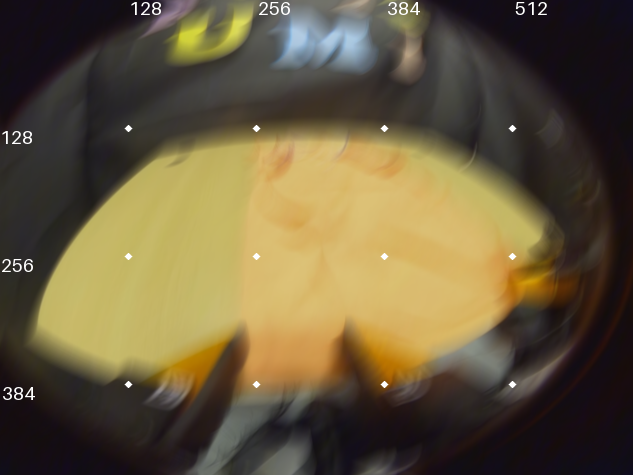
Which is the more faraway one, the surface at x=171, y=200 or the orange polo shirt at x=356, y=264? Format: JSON {"answer": "surface at x=171, y=200"}
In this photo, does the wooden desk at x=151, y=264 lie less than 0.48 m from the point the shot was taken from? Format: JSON {"answer": true}
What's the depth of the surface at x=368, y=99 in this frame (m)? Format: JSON {"answer_m": 0.648}
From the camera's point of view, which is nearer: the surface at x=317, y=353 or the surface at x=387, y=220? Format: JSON {"answer": "surface at x=317, y=353"}
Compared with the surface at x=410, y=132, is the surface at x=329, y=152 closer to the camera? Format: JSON {"answer": true}
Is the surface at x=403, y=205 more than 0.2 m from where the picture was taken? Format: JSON {"answer": true}
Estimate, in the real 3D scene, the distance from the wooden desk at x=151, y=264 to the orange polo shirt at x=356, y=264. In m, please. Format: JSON {"answer_m": 0.237}
